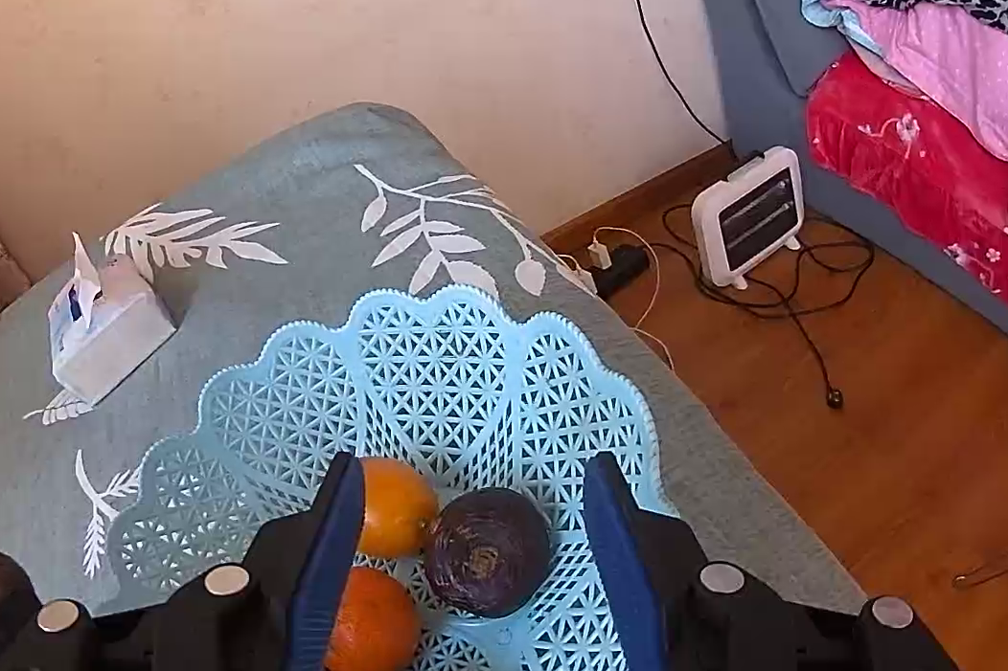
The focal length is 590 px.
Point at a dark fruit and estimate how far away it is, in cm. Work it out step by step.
Location: (488, 542)
Endpoints: (430, 532), (548, 569)
Apparent size = sqrt((548 - 430)**2 + (569 - 532)**2) = 124 px
Actual size ~ 3.8 cm
Depth = focal length * actual size / apparent size = 590 * 3.8 / 124 = 18.1 cm
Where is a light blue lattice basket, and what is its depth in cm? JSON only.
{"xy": [483, 400], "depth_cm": 21.5}
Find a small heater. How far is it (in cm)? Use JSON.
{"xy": [749, 213], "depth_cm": 113.0}
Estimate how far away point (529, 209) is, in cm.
139.4
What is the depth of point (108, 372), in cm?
36.0
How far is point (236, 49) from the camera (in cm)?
98.7
